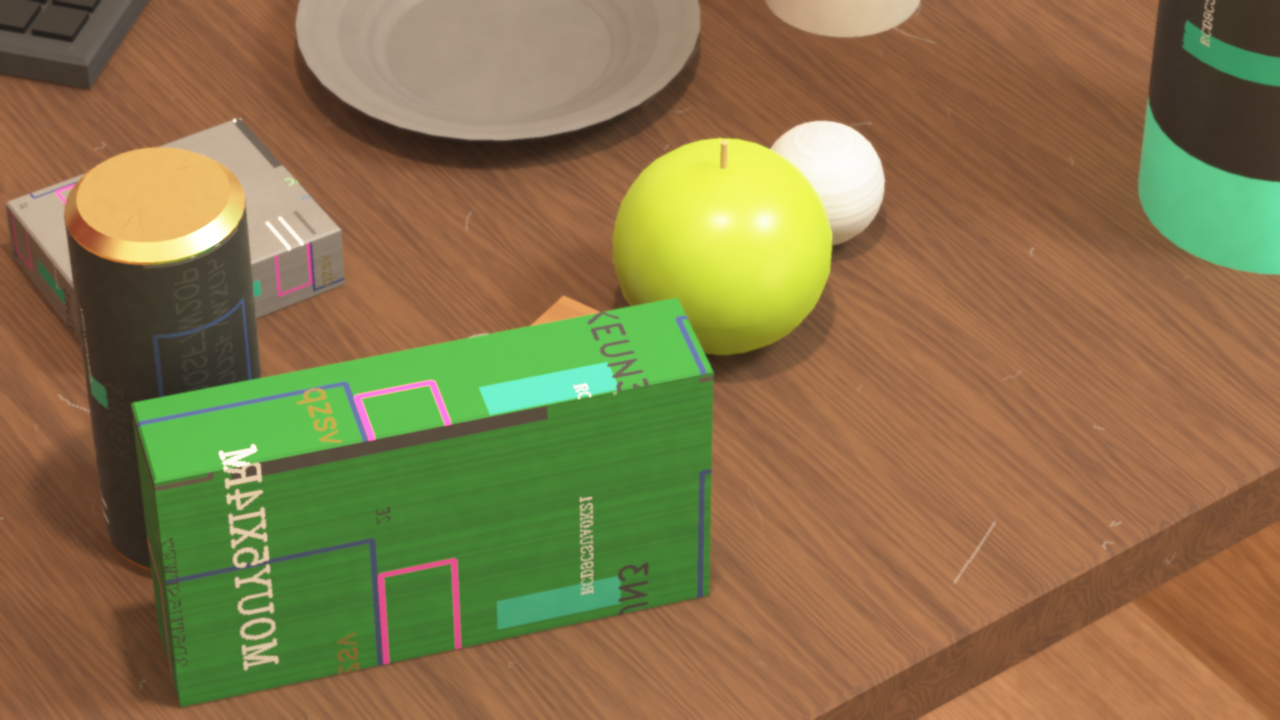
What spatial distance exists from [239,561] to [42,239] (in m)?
0.207

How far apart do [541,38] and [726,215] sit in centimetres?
19.8

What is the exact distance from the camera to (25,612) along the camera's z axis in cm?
113.2

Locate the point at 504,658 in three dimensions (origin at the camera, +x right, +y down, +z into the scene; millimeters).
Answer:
(-41, 91, 1118)

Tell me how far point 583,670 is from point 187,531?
0.135 metres

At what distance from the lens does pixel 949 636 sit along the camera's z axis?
1125mm

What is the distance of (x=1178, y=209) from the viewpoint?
1.259 meters

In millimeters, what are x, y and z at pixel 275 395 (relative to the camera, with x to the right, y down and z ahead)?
(-106, 10, 1068)

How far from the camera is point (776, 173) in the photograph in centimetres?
119.5

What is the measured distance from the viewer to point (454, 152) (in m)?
1.307

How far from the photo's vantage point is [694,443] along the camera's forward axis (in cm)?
109.3

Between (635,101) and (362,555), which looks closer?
(362,555)

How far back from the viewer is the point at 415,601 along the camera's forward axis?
1.101m

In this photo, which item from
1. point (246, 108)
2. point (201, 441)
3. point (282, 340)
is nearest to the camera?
point (201, 441)

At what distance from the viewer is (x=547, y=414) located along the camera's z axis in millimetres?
1068

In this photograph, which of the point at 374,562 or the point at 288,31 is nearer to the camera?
the point at 374,562

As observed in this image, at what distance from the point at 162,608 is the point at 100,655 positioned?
34 millimetres
